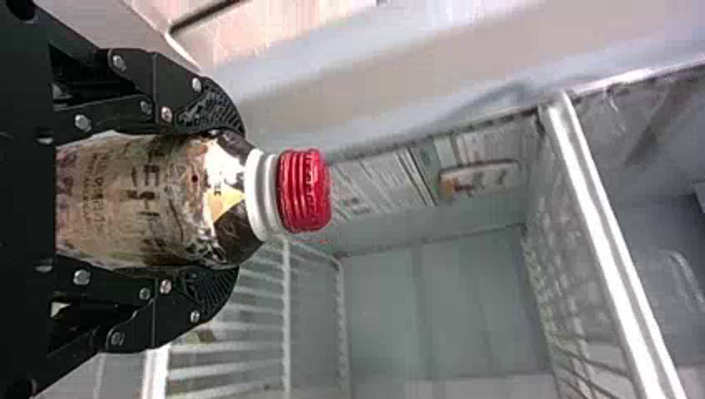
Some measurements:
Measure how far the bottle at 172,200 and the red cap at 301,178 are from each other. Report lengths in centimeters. 4.8 cm.
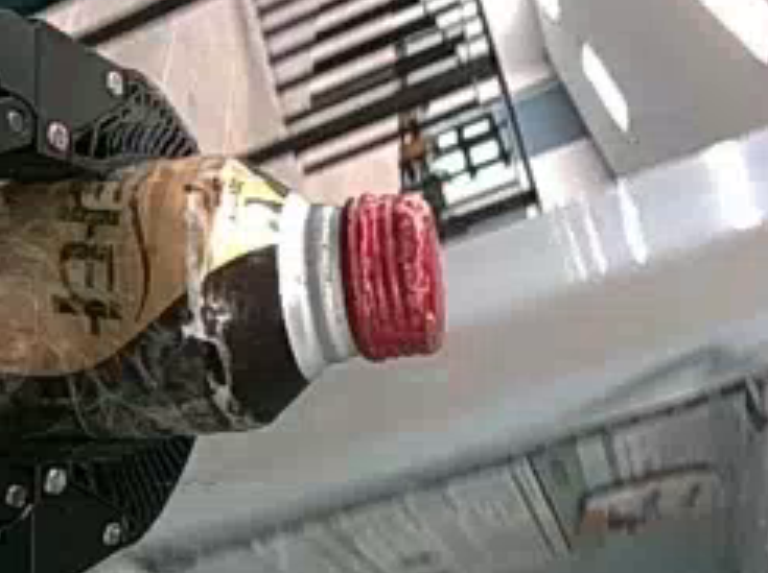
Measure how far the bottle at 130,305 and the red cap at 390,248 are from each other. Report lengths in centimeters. 5.0 cm.
